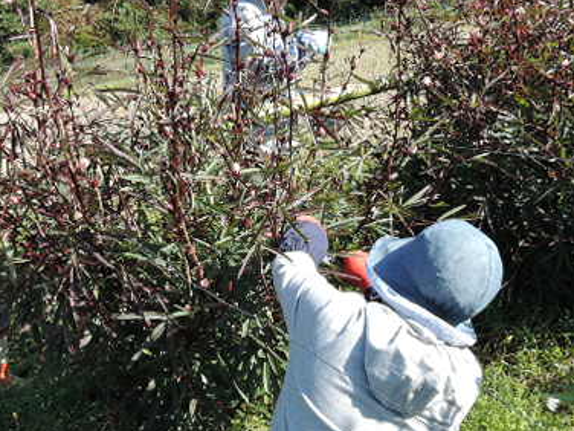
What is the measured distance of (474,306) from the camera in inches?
56.6

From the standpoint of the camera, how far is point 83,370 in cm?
222

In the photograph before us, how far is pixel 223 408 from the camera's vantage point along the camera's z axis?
86.3 inches

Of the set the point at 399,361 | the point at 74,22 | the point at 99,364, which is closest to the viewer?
the point at 399,361

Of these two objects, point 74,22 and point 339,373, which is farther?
point 74,22

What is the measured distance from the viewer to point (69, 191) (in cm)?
184

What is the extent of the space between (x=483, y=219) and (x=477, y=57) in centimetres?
79

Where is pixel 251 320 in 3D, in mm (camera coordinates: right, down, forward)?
(-111, 319, 1905)

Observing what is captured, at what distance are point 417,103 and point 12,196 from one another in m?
1.95

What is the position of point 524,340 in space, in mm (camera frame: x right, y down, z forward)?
(1179, 619, 3157)

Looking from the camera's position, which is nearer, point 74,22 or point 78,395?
point 74,22

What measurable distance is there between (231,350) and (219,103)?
81 centimetres

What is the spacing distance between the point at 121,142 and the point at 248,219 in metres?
0.48

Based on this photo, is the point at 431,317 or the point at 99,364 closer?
the point at 431,317

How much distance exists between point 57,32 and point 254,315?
37.2 inches

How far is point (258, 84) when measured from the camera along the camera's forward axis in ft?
6.51

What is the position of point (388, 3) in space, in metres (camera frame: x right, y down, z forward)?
(0.42, -0.88, 2.63)

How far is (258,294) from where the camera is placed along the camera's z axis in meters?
1.97

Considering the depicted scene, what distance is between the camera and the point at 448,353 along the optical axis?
143 cm

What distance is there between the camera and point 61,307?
1927mm

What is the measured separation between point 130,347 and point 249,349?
399 millimetres

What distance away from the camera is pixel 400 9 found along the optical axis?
103 inches

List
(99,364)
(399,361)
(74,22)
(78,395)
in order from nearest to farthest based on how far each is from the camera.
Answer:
(399,361)
(74,22)
(99,364)
(78,395)
